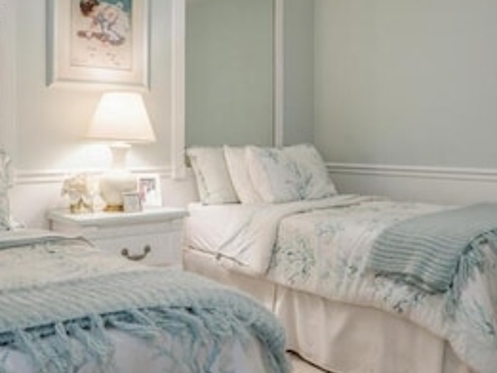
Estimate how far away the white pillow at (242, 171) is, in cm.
344.1
